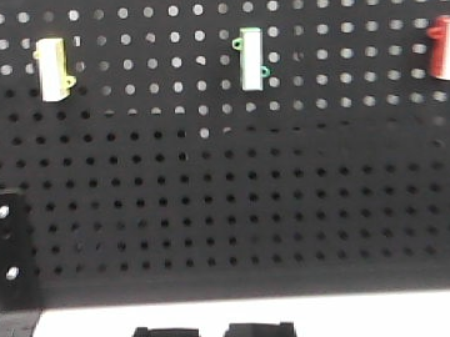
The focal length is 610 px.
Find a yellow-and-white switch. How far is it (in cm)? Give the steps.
Location: (54, 70)
Edge pixels: (50, 37), (60, 100)
Size in the image = sqrt((60 - 50)^2 + (100 - 37)^2) = 64 px
True size ≈ 3.9 cm
Distance = focal length * true size / size in the image = 610 * 3.9 / 64 = 37.2 cm
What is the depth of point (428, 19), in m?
0.41
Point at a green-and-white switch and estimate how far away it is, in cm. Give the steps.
Location: (254, 59)
Edge pixels: (245, 27), (256, 90)
Size in the image = sqrt((256 - 245)^2 + (90 - 27)^2) = 64 px
True size ≈ 4.1 cm
Distance = focal length * true size / size in the image = 610 * 4.1 / 64 = 39.1 cm
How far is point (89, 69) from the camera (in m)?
0.41
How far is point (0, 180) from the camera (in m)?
0.43
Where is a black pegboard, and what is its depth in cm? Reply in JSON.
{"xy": [328, 189], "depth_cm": 43.6}
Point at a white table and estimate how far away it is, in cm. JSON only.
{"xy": [428, 325], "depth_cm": 44.0}
